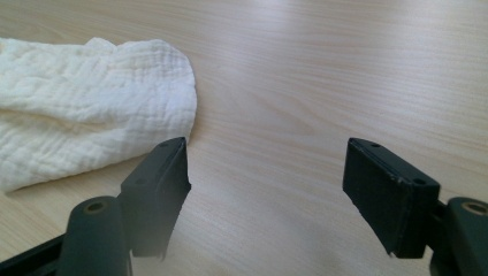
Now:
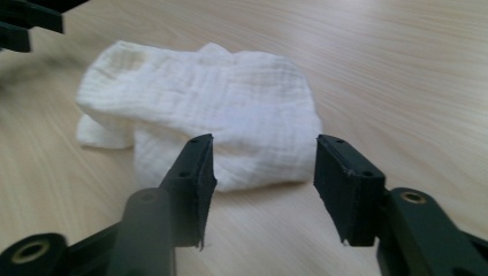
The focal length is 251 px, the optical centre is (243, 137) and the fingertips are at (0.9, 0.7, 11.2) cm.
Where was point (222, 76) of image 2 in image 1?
[101, 64]
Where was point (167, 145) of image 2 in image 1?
[32, 132]
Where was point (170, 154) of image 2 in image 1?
[36, 140]
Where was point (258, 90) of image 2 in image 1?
[139, 73]
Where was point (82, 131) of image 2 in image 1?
out of view
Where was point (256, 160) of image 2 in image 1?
[125, 129]
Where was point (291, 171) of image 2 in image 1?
[165, 135]
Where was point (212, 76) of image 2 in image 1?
[89, 64]
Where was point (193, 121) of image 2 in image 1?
[56, 101]
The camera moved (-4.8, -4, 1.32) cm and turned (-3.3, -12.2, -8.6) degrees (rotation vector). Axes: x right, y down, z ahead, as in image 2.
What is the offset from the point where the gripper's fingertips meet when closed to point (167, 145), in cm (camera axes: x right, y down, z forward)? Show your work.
In image 1: (32, 132)
Lens distortion: small
With the camera's turn undone = (32, 132) rotated by (3.3, 12.2, 8.6) degrees = (113, 95)
Disparity in x = 113 − 167 = -54 px
Pixels from centre = 113 − 243 = -130 px
Depth = (focal length × move right − pixels from centre × move ahead) ÷ disparity = (251 × (-4.8) − (-130) × 1.32) ÷ (-54) = (-1204.8 − (-171.6)) ÷ (-54) = -1033.2 ÷ (-54) = 19.1 cm
Right of the camera = (x − centre x) × depth ÷ focal length = (167 − 243) × 19.1 ÷ 251 = -5.8 cm
Down from the camera = (y − centre y) × depth ÷ focal length = (145 − 137) × 19.1 ÷ 251 = 0.6 cm
Offset = (right, down, depth) − fingertips = (-5.8, 0.6, 19.1) − (0.9, 0.7, 11.2) = (-6.7, -0.1, 7.9) cm
Between the fingers? no
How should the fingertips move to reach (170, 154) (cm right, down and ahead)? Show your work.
In image 1: (36, 140)
Lens distortion: small
With the camera's turn undone = (36, 140) rotated by (3.3, 12.2, 8.6) degrees = (115, 103)
Disparity in x = 115 − 170 = -55 px
Pixels from centre = 115 − 243 = -128 px
Depth = (focal length × move right − pixels from centre × move ahead) ÷ disparity = (251 × (-4.8) − (-128) × 1.32) ÷ (-55) = (-1204.8 − (-168.96)) ÷ (-55) = -1035.84 ÷ (-55) = 18.8 cm
Right of the camera = (x − centre x) × depth ÷ focal length = (170 − 243) × 18.8 ÷ 251 = -5.5 cm
Down from the camera = (y − centre y) × depth ÷ focal length = (154 − 137) × 18.8 ÷ 251 = 1.3 cm
Offset = (right, down, depth) − fingertips = (-5.5, 1.3, 18.8) − (0.9, 0.7, 11.2) = (-6.4, 0.6, 7.6) cm
Between the fingers? no
